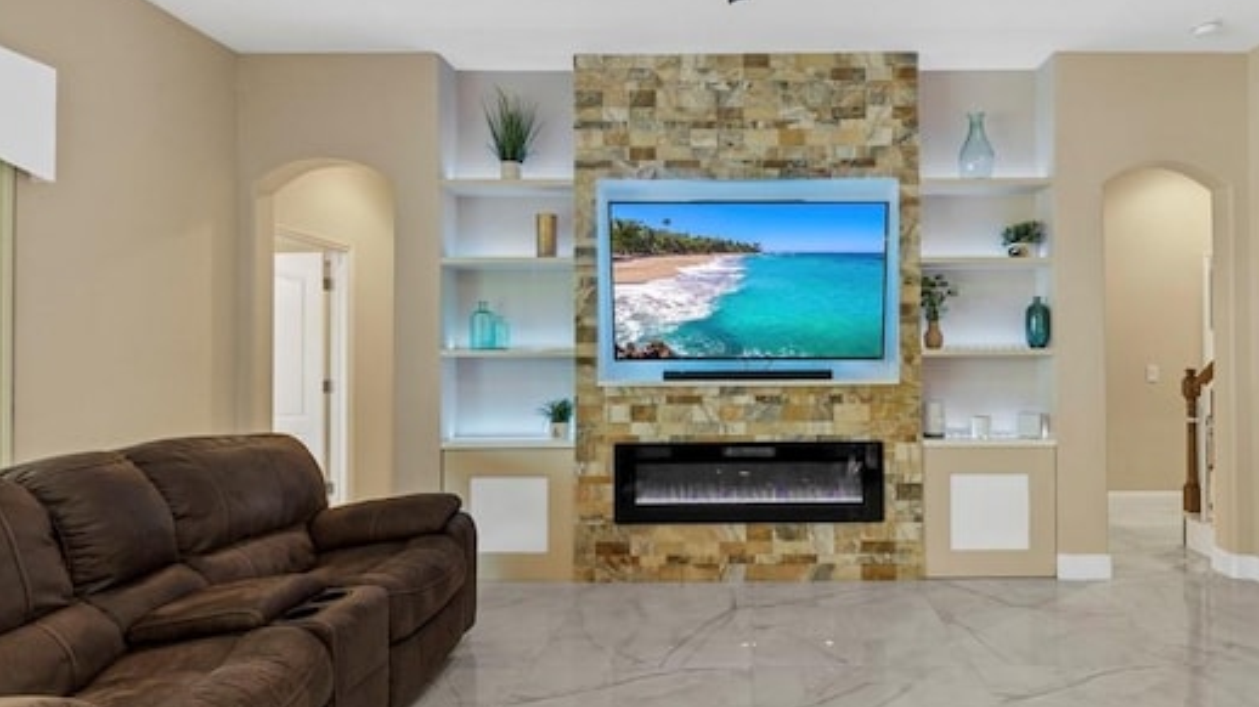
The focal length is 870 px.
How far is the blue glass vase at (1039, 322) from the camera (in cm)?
507.4
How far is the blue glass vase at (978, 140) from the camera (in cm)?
511.3
